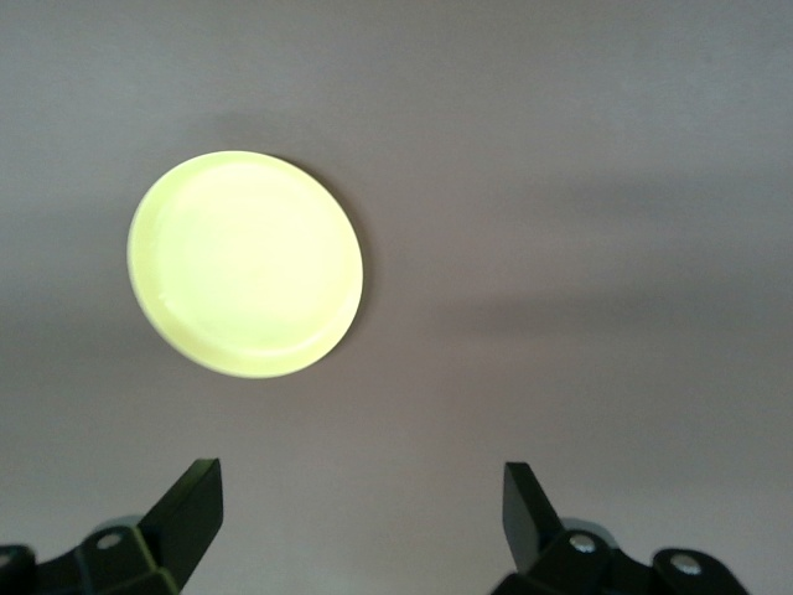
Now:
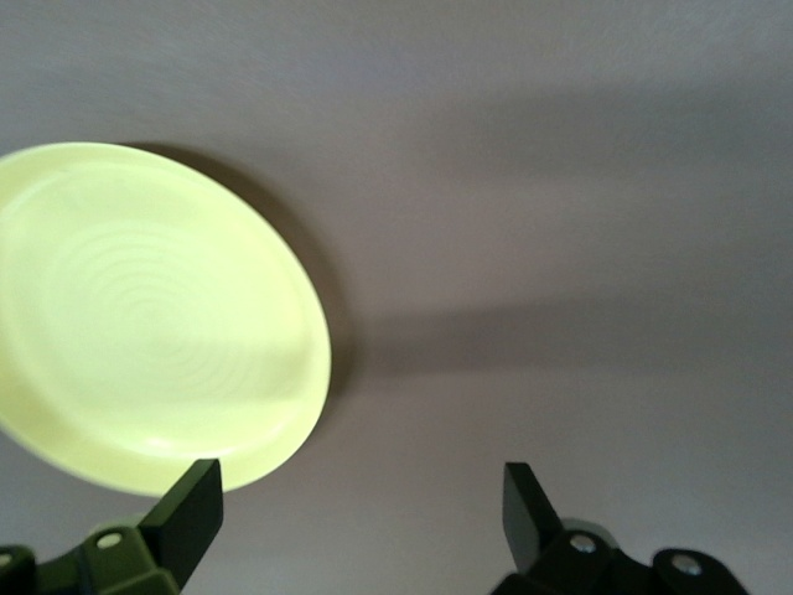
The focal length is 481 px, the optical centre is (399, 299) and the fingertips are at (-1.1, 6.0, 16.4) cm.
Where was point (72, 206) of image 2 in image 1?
[219, 187]
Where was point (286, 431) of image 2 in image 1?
[322, 339]
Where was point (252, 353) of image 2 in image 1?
[309, 286]
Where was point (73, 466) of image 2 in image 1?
[184, 349]
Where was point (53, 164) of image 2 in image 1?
[213, 163]
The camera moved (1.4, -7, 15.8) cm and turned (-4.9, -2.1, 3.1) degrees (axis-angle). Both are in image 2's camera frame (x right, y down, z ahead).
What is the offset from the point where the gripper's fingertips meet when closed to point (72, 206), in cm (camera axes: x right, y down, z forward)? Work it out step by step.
In image 1: (219, 187)
Lens distortion: small
Without the rotation = (219, 187) rotated by (4.9, 2.1, -3.1) degrees = (228, 154)
Parallax in x = 228 - 72 = 156 px
Pixels from centre = 228 - 399 = -171 px
Depth = (focal length · move right - pixels from centre · move ahead) / parallax = (481 · 1.4 - (-171) · 15.8) / 156 = (673.4 - (-2701.8)) / 156 = 3375.2 / 156 = 21.6 cm
Right of the camera ≈ -14.9 cm
Down from the camera ≈ -4.2 cm
Offset = (right, down, depth) - fingertips = (-14.9, -4.2, 21.6) - (-1.1, 6.0, 16.4) = (-13.8, -10.2, 5.2) cm
Would closing now pinch that exact spot? no
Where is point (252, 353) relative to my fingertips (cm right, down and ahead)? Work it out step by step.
In image 1: (309, 286)
Lens distortion: small
Without the rotation = (309, 286) rotated by (4.9, 2.1, -3.1) degrees = (325, 249)
Parallax in y = 249 - 353 = -104 px
Pixels from centre = 249 - 299 = -50 px
Depth = (focal length · move down - pixels from centre · move ahead) / parallax = (481 · (-7) - (-50) · 15.8) / (-104) = (-3367 - (-790)) / (-104) = -2577 / (-104) = 24.8 cm
Right of the camera = (x - centre x) · depth / focal length = (252 - 399) · 24.8 / 481 = -7.6 cm
Down from the camera = (y - centre y) · depth / focal length = (353 - 299) · 24.8 / 481 = 2.8 cm
Offset = (right, down, depth) - fingertips = (-7.6, 2.8, 24.8) - (-1.1, 6.0, 16.4) = (-6.5, -3.2, 8.4) cm
Would closing now pinch that exact spot? no
